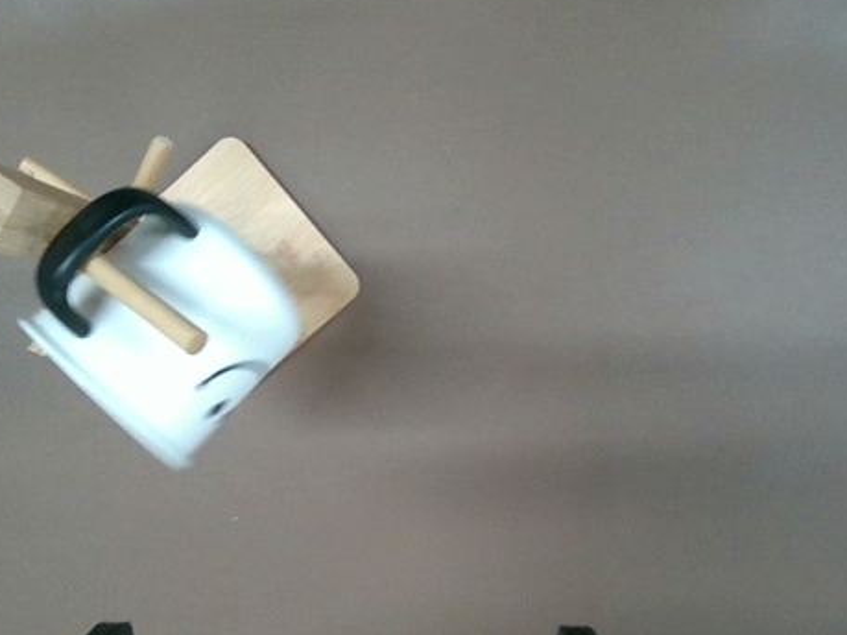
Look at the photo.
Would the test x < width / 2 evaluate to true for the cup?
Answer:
yes
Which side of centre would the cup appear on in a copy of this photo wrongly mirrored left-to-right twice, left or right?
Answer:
left
